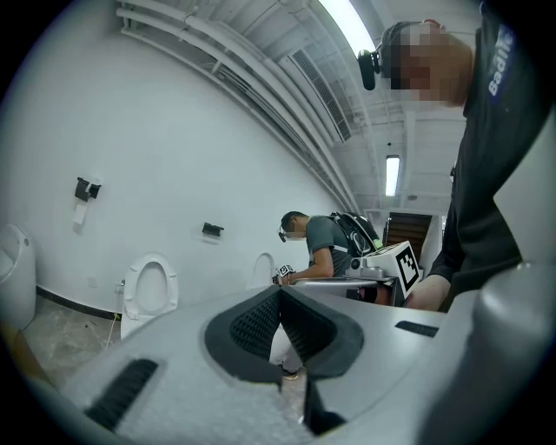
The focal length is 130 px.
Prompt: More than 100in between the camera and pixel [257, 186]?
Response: No

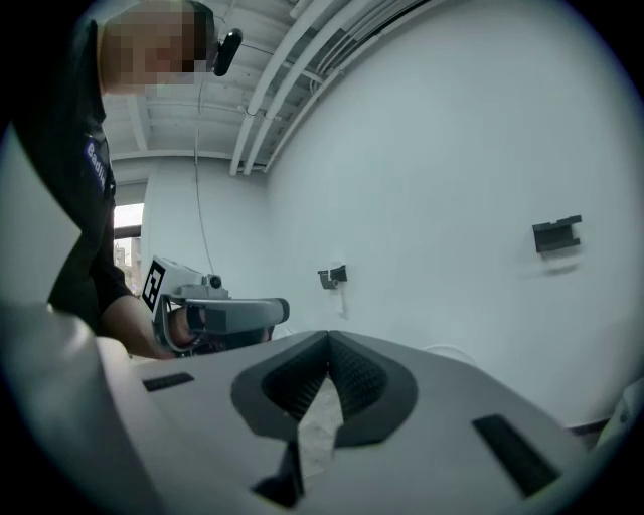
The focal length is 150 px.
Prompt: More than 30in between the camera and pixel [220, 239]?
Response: Yes

